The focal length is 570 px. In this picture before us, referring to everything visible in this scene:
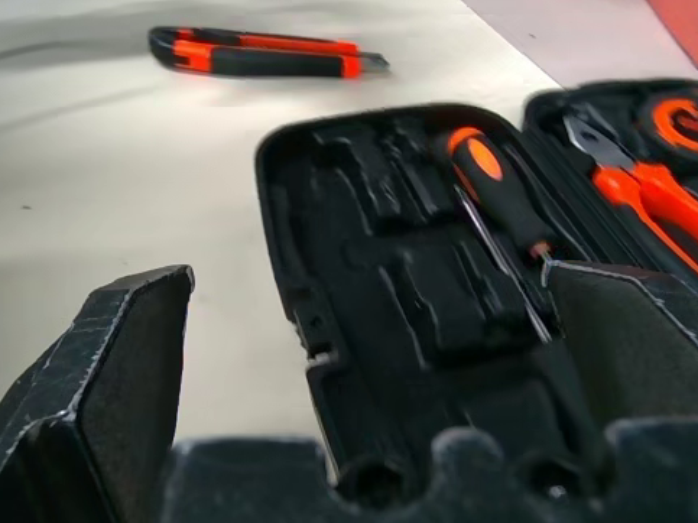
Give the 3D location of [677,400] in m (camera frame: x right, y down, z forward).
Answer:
(0.039, 0.016, 0.068)

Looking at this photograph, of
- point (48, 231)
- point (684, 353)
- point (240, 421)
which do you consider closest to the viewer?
point (684, 353)

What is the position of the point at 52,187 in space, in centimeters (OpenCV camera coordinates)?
(-14.8, -3.7, 28.0)

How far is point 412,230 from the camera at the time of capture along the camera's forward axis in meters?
0.265

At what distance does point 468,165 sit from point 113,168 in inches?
7.14

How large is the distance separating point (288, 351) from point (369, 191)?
3.47 inches

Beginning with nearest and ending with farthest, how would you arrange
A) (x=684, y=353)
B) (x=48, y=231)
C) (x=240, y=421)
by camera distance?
(x=684, y=353) < (x=240, y=421) < (x=48, y=231)

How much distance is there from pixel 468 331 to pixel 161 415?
0.529 feet

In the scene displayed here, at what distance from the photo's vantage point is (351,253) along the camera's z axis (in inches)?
9.98

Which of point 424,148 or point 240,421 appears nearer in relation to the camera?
point 240,421

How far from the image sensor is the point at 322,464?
1.98 inches

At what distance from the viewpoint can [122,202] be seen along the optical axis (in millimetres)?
277

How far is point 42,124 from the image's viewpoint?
0.311 meters

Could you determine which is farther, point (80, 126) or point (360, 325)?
point (80, 126)

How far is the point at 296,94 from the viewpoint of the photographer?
1.171 ft

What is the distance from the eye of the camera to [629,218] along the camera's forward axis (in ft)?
0.849

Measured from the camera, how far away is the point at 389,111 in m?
0.298

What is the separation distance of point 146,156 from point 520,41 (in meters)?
0.296

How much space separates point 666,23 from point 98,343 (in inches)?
19.76

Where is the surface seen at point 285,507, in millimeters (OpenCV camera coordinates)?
(-5, 20, 46)

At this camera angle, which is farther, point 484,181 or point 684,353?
point 484,181

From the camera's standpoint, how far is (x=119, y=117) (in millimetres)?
322

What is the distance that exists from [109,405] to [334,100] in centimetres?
31.8
